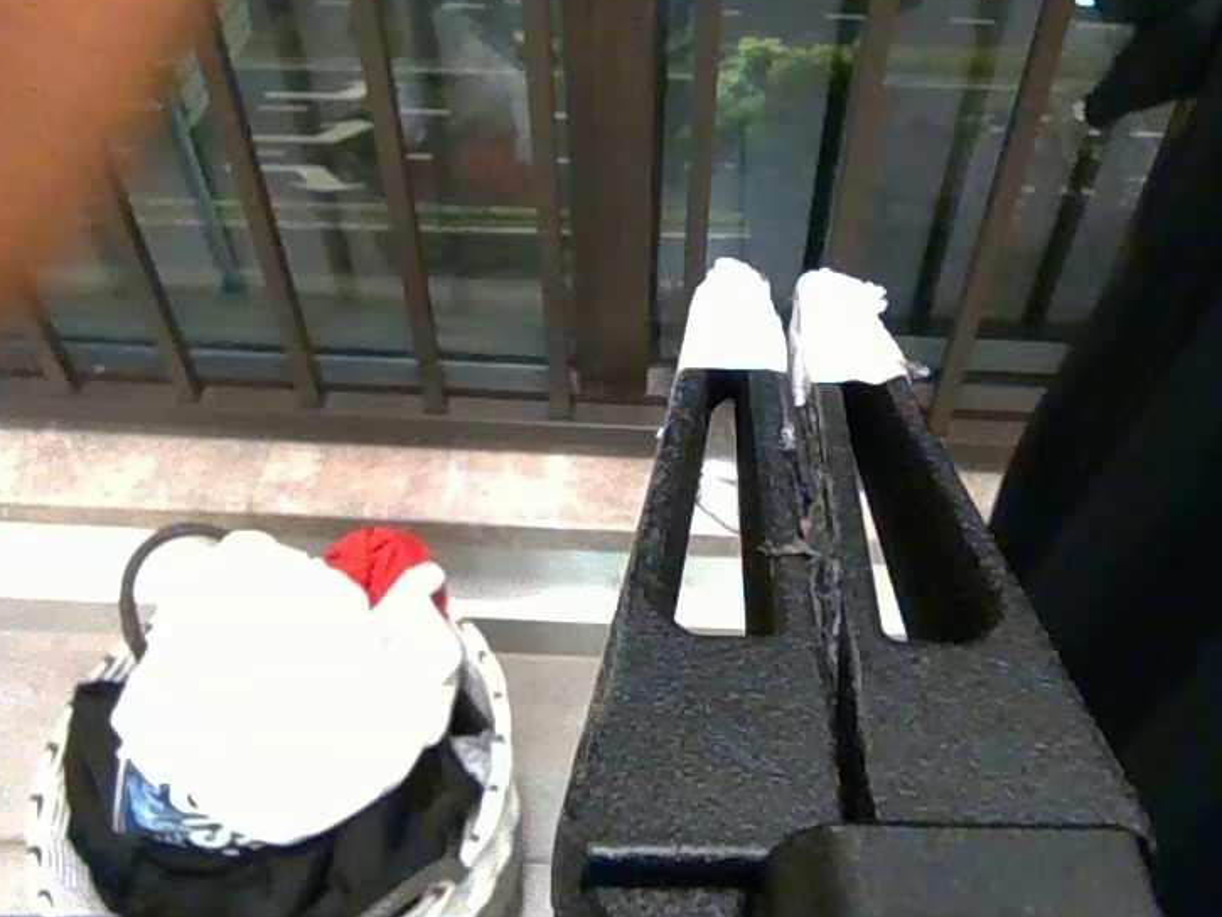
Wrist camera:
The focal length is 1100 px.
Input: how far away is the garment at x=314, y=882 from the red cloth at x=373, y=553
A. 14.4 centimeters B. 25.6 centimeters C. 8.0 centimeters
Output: B
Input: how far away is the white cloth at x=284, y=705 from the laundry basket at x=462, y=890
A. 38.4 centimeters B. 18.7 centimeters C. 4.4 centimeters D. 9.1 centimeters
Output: B
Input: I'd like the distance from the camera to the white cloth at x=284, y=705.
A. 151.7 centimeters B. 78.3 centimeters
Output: B
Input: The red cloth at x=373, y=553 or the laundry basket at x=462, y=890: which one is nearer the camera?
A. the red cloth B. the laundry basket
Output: B
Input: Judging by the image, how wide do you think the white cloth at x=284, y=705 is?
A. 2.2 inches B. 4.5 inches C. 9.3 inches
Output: C
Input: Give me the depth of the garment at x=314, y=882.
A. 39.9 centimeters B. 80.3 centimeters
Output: B
